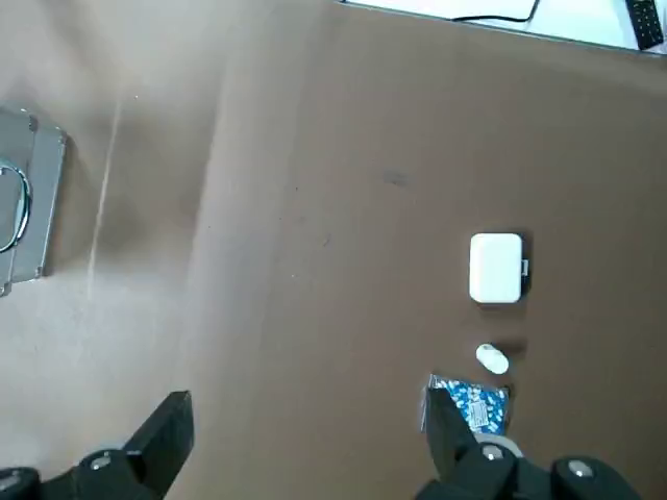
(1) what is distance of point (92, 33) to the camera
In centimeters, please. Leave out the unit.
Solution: 64.5
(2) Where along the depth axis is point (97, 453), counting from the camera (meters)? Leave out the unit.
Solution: 0.098
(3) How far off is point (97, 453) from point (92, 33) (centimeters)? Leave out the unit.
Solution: 75.5
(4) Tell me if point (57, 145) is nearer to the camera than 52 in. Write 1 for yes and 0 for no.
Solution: 1
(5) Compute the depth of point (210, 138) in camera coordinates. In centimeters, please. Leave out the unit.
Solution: 65.1
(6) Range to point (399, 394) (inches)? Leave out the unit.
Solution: 26.4
